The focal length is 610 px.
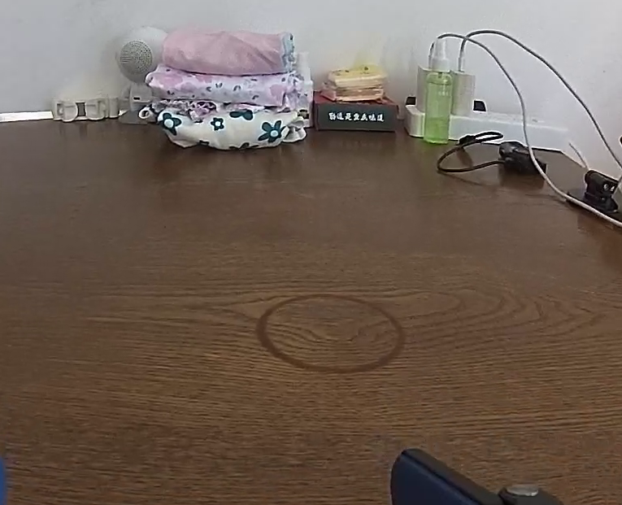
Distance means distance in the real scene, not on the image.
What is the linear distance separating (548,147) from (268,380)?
24.66 inches

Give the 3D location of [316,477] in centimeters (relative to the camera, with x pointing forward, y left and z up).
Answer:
(22.2, -0.4, -8.6)

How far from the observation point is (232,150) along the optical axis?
2.141 ft

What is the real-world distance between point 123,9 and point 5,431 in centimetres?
72.3

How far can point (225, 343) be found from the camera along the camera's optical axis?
0.30m

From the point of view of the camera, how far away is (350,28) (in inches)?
32.17

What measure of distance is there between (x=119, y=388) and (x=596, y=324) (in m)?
0.28

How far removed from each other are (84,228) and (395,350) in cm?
25.8

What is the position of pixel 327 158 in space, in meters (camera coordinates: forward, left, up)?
(0.635, -0.018, 0.098)

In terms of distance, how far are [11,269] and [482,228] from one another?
1.165ft

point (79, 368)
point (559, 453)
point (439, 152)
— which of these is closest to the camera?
point (559, 453)

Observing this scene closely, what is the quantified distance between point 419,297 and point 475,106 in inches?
21.63

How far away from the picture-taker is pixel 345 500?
0.21 m

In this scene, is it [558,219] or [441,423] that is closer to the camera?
[441,423]

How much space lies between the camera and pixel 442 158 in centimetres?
66.0

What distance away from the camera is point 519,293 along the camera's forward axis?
0.38 metres

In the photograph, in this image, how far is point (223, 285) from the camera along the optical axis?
14.28 inches

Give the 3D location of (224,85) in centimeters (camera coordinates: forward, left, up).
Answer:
(62.3, 8.7, 17.8)

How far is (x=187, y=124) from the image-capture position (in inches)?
24.82

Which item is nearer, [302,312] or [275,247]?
[302,312]

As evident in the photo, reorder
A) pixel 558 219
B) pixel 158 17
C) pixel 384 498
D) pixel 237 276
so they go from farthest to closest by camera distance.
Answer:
pixel 158 17 → pixel 558 219 → pixel 237 276 → pixel 384 498

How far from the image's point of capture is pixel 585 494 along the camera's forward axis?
0.716 feet

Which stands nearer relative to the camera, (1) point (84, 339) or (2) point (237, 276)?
(1) point (84, 339)
